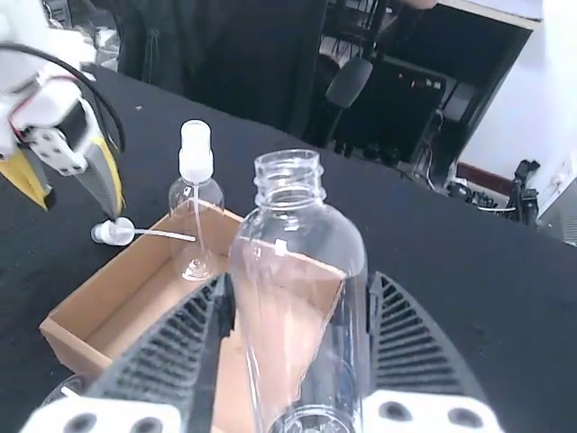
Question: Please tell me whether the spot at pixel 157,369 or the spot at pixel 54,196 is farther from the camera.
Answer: the spot at pixel 54,196

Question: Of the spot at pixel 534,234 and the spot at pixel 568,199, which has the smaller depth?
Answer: the spot at pixel 534,234

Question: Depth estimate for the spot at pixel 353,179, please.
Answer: 45.0cm

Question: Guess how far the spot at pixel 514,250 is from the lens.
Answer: 41.3cm

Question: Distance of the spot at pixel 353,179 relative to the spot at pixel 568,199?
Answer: 100.8cm

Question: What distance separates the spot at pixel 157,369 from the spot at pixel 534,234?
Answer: 45.3cm

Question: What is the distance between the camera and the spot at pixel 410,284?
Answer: 36.3cm

